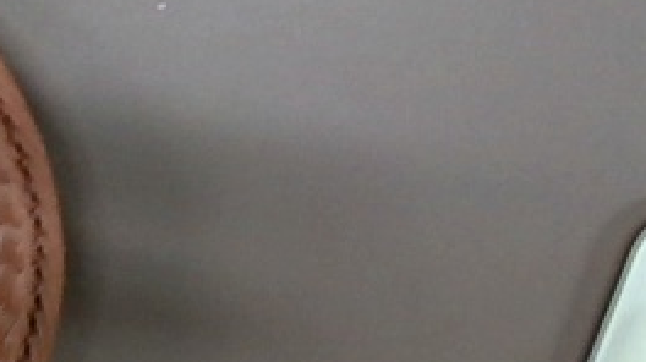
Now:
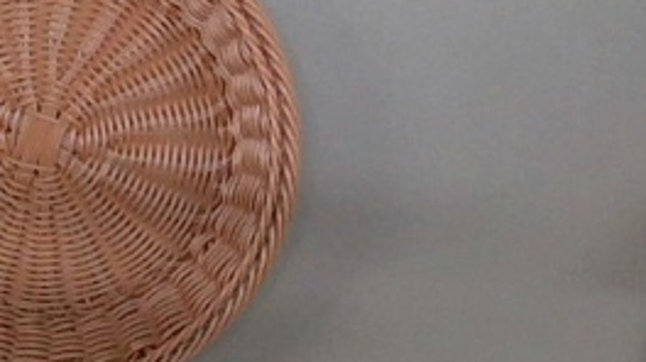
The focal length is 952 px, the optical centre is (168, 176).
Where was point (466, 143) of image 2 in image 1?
[289, 295]
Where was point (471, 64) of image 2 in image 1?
[305, 201]
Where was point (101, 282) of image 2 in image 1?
out of view
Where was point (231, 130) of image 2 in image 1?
out of view
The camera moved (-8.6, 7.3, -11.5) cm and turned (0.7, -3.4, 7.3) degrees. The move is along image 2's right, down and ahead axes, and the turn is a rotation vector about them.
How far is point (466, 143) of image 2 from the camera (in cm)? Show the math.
Same point in image 1: (289, 295)
Lens distortion: small
Without the rotation = (289, 295) rotated by (-0.7, 3.4, -7.3) degrees = (362, 288)
Disparity in y = 288 - 143 = 145 px
Pixels from centre = 288 - 176 = 112 px
Depth = (focal length · move down - pixels from centre · move ahead) / disparity = (952 · 7.3 - 112 · (-11.5)) / 145 = (6949.6 - (-1288)) / 145 = 8237.6 / 145 = 56.8 cm
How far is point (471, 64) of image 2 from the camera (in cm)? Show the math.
Same point in image 1: (305, 201)
Lens distortion: small
Without the rotation = (305, 201) rotated by (-0.7, 3.4, -7.3) degrees = (366, 192)
Disparity in y = 192 - 64 = 128 px
Pixels from centre = 192 - 176 = 16 px
Depth = (focal length · move down - pixels from centre · move ahead) / disparity = (952 · 7.3 - 16 · (-11.5)) / 128 = (6949.6 - (-184)) / 128 = 7133.6 / 128 = 55.7 cm
